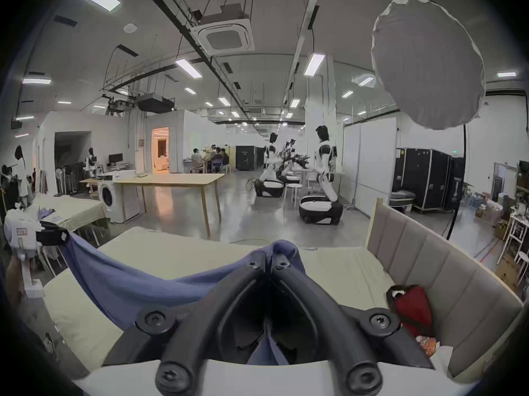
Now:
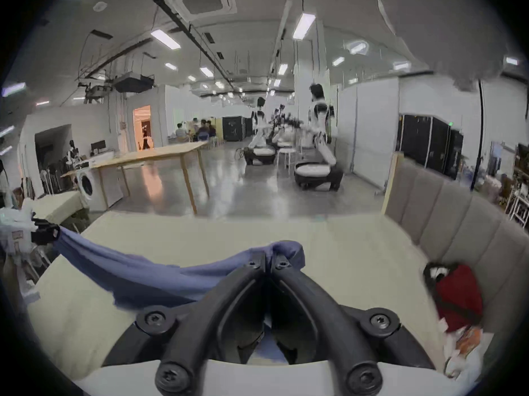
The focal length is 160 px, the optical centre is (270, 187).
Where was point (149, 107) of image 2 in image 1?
[168, 129]
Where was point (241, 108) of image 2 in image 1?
[254, 137]
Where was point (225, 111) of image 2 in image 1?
[238, 139]
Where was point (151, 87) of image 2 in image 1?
[171, 110]
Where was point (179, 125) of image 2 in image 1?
[195, 150]
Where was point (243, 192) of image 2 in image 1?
[252, 221]
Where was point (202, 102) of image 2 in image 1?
[217, 128]
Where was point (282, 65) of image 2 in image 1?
[294, 99]
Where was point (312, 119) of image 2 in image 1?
[317, 158]
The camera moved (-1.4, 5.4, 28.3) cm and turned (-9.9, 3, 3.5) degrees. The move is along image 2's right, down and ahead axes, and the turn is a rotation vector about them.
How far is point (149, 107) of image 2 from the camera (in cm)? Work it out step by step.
In image 1: (168, 129)
Lens distortion: too large to triangulate
Estimated depth ≈ 502.4 cm
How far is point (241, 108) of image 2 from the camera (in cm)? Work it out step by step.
In image 1: (254, 137)
Lens distortion: too large to triangulate
Estimated depth ≈ 656.0 cm
